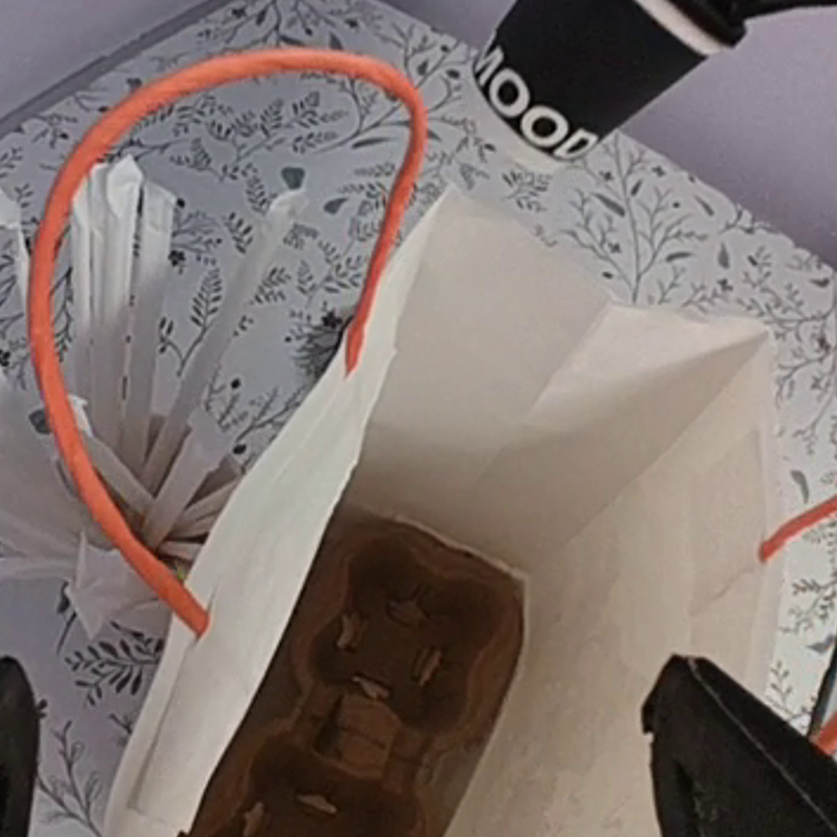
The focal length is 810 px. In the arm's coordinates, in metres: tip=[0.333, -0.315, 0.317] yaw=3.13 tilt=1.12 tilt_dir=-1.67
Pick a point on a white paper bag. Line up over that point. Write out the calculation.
White paper bag: pixel (580, 438)
Going straight down, the gripper lands at: (231, 805)
Error right in the picture ≈ 0.107 m
Error up in the picture ≈ 0.113 m
Picture right, in the arm's axes = (cos(yaw), sin(yaw)) = (cos(3.13), sin(3.13)) = (-1.000, 0.012)
Picture up, in the arm's axes = (-sin(yaw), cos(yaw)) = (-0.012, -1.000)
Move = error right × picture right + error up × picture up = 0.107 × (-1.000, 0.012) + 0.113 × (-0.012, -1.000) = (-0.108, -0.112) m
New position = tip + move = (0.333, -0.315) + (-0.108, -0.112) = (0.225, -0.427) m
Distance to move = √((-0.108)² + (-0.112)²) = 0.156 m
Already lined up (within 0.02 m)? 0.156 ≥ 0.02, so no
